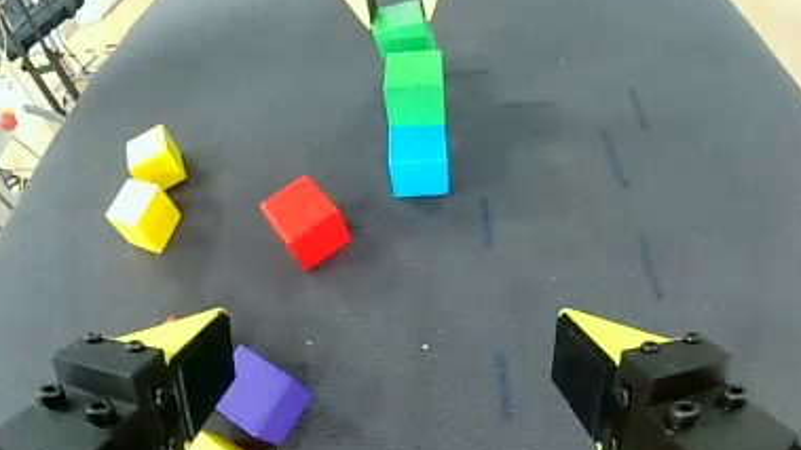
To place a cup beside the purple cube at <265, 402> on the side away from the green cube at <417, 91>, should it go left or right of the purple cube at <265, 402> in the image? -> left
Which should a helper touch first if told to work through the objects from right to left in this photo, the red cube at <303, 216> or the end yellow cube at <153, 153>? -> the red cube
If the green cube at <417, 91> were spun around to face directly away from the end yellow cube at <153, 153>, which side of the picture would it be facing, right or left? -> right
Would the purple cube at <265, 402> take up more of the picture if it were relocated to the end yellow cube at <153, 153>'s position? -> no
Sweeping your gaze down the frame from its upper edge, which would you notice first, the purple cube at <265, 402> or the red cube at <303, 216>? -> the red cube
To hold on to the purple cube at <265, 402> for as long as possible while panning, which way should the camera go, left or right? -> left
